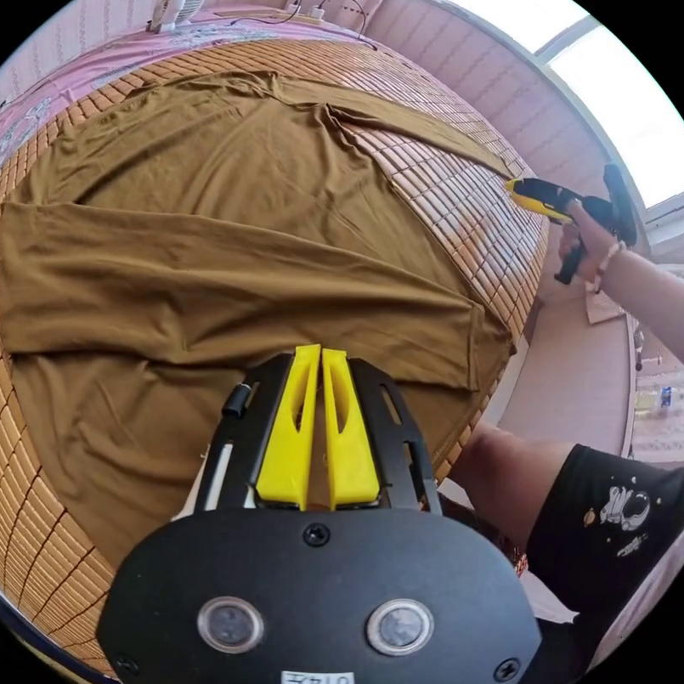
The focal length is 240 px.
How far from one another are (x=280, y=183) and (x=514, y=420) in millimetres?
1329

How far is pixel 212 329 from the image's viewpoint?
148 millimetres

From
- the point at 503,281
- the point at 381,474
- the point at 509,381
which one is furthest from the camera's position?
the point at 509,381

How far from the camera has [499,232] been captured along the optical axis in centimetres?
32.1

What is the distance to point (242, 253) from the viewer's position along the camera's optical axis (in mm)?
163

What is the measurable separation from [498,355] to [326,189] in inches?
10.75

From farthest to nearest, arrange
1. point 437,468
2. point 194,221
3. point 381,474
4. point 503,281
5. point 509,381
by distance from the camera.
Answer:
point 509,381
point 503,281
point 437,468
point 194,221
point 381,474

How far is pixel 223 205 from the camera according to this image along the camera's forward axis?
17.1 cm

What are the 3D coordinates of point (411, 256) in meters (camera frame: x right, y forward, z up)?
(0.072, 0.231, 0.087)

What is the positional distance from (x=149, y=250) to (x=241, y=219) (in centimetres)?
8.0

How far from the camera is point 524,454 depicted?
0.270m

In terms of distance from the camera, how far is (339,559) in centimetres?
3.9

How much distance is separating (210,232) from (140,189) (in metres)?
0.104

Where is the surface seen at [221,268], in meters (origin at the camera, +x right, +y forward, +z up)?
(-0.086, 0.155, 0.053)

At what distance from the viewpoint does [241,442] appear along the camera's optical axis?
0.069 meters

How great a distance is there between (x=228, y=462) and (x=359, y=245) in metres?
0.196

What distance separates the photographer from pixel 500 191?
1.182 feet

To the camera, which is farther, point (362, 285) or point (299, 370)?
point (362, 285)

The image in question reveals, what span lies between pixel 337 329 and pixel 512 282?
0.300 metres

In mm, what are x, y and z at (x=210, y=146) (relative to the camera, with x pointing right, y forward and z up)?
(-133, 176, 206)

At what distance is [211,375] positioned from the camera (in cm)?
14.5

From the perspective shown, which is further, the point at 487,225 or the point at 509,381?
the point at 509,381

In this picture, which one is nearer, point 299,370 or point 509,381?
point 299,370
